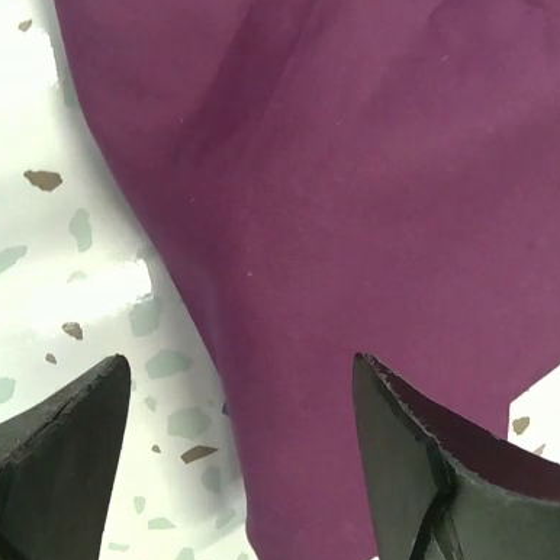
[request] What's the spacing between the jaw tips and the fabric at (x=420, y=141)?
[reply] 0.130 m
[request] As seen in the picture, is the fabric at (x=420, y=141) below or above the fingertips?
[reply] above
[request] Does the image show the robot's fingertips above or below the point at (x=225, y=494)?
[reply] above
